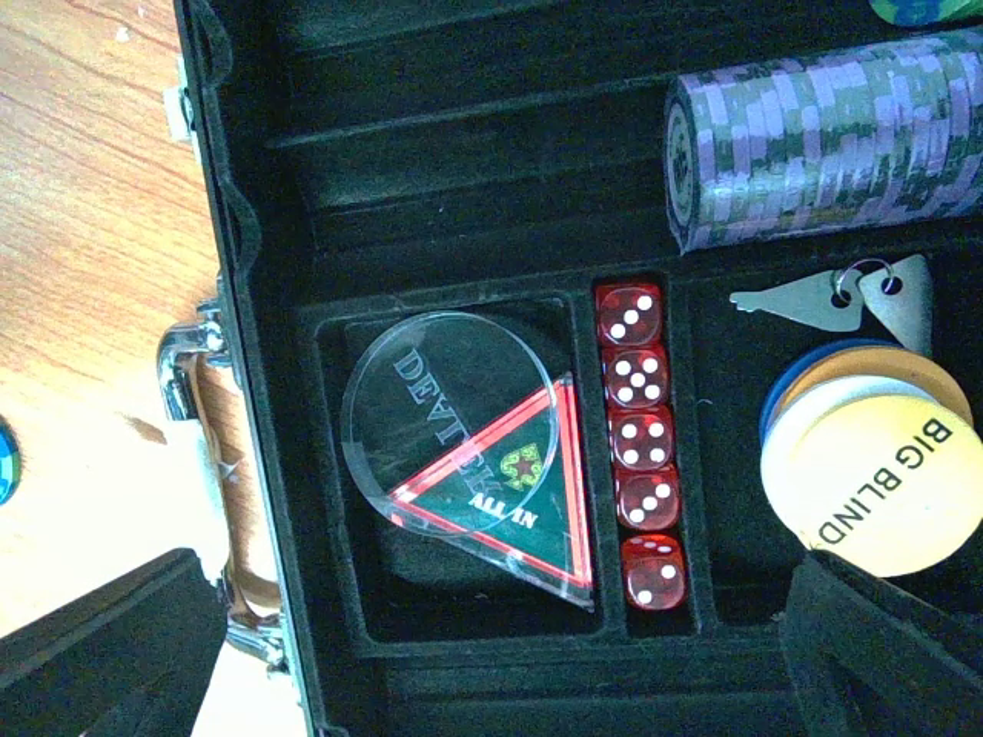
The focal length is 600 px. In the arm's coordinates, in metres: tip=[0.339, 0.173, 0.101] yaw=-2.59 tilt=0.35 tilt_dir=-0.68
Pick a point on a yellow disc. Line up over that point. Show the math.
Yellow disc: at (885, 487)
Going straight down, the gripper lands at: (532, 458)
Offset right in the image ≈ 0.087 m
Offset up in the image ≈ -0.001 m
Image right, in the arm's axes = (cos(yaw), sin(yaw)) = (cos(-2.59), sin(-2.59)) = (-0.852, -0.524)
Image up, in the arm's axes = (-sin(yaw), cos(yaw)) = (0.524, -0.852)
Move = offset right × image right + offset up × image up = 0.087 × (-0.852, -0.524) + (-0.001) × (0.524, -0.852) = (-0.075, -0.045) m
Target = tip + move = (0.339, 0.173) + (-0.075, -0.045) = (0.264, 0.128) m
Length of the move = √((-0.075)² + (-0.045)²) = 0.087 m
Already lined up (within 0.02 m)? 0.087 ≥ 0.02, so no
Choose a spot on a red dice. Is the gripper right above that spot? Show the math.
Red dice: at (653, 568)
Going straight down, the gripper lands at: (532, 458)
Offset right in the image ≈ 0.033 m
Offset up in the image ≈ -0.028 m
Image right, in the arm's axes = (cos(yaw), sin(yaw)) = (cos(-2.59), sin(-2.59)) = (-0.852, -0.524)
Image up, in the arm's axes = (-sin(yaw), cos(yaw)) = (0.524, -0.852)
Move = offset right × image right + offset up × image up = 0.033 × (-0.852, -0.524) + (-0.028) × (0.524, -0.852) = (-0.043, 0.007) m
Target = tip + move = (0.339, 0.173) + (-0.043, 0.007) = (0.296, 0.180) m
Length of the move = √((-0.043)² + 0.007²) = 0.044 m
Lined up (within 0.02 m)? 0.044 ≥ 0.02, so no
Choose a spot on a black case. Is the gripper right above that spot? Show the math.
Black case: at (410, 157)
Going straight down, the gripper lands at: (532, 458)
Offset right in the image ≈ -0.034 m
Offset up in the image ≈ 0.082 m
Image right, in the arm's axes = (cos(yaw), sin(yaw)) = (cos(-2.59), sin(-2.59)) = (-0.852, -0.524)
Image up, in the arm's axes = (-sin(yaw), cos(yaw)) = (0.524, -0.852)
Move = offset right × image right + offset up × image up = -0.034 × (-0.852, -0.524) + 0.082 × (0.524, -0.852) = (0.072, -0.052) m
Target = tip + move = (0.339, 0.173) + (0.072, -0.052) = (0.411, 0.121) m
Length of the move = √(0.072² + (-0.052)²) = 0.089 m
Lined up (within 0.02 m)? 0.089 ≥ 0.02, so no
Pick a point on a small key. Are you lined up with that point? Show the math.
Small key: at (807, 300)
Going straight down, the gripper lands at: (532, 458)
Offset right in the image ≈ 0.073 m
Offset up in the image ≈ 0.044 m
Image right, in the arm's axes = (cos(yaw), sin(yaw)) = (cos(-2.59), sin(-2.59)) = (-0.852, -0.524)
Image up, in the arm's axes = (-sin(yaw), cos(yaw)) = (0.524, -0.852)
Move = offset right × image right + offset up × image up = 0.073 × (-0.852, -0.524) + 0.044 × (0.524, -0.852) = (-0.039, -0.076) m
Target = tip + move = (0.339, 0.173) + (-0.039, -0.076) = (0.300, 0.097) m
Length of the move = √((-0.039)² + (-0.076)²) = 0.085 m
Lined up (within 0.02 m)? 0.085 ≥ 0.02, so no
